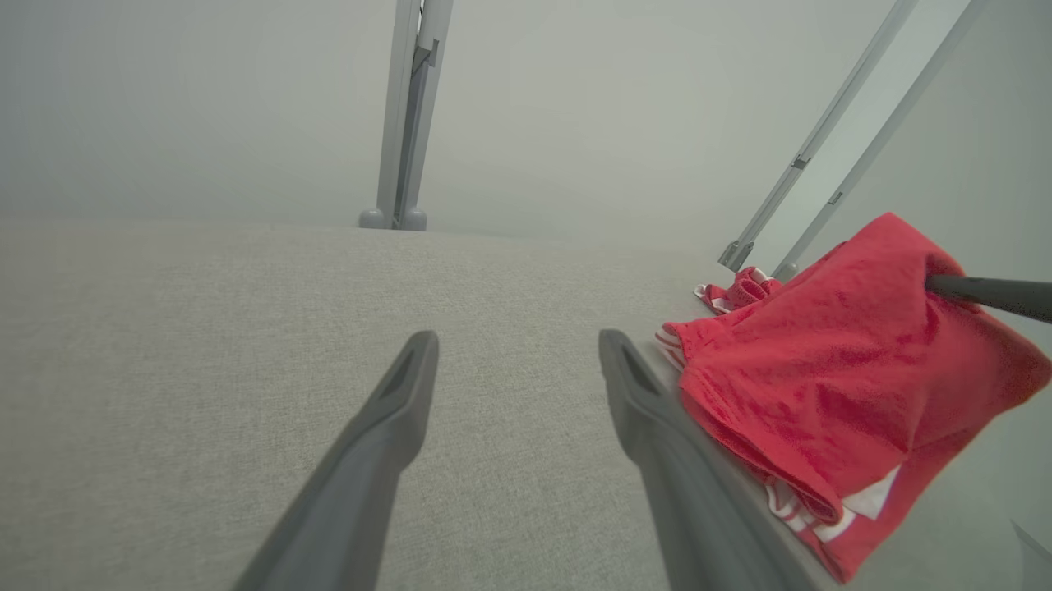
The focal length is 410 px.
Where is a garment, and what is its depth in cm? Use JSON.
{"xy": [849, 378], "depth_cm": 25.0}
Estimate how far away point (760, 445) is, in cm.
25.0
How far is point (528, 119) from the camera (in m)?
0.675
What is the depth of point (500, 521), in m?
0.189
